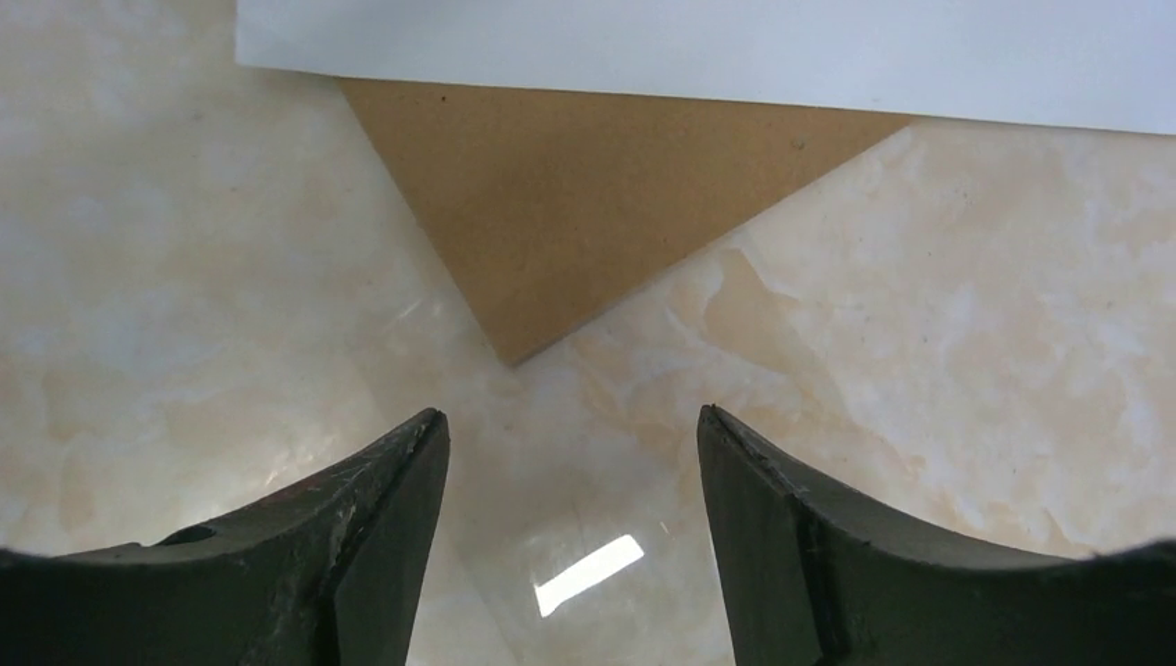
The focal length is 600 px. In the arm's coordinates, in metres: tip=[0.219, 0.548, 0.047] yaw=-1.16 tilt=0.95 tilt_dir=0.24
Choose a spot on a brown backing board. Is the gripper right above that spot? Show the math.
Brown backing board: pixel (569, 188)
Spot straight below the gripper: (553, 412)
Offset right in the image ~ 0.003 m
Offset up in the image ~ 0.064 m
Image right, in the arm's axes = (cos(yaw), sin(yaw)) = (cos(-1.16), sin(-1.16)) = (0.399, -0.917)
Image up, in the arm's axes = (-sin(yaw), cos(yaw)) = (0.917, 0.399)
Move = offset right * image right + offset up * image up = 0.003 * (0.399, -0.917) + 0.064 * (0.917, 0.399) = (0.060, 0.023) m
New position = tip + move = (0.219, 0.548) + (0.060, 0.023) = (0.279, 0.571) m
Length of the move = sqrt(0.060**2 + 0.023**2) = 0.064 m
Lined up (within 0.02 m)? 0.064 >= 0.02, so no
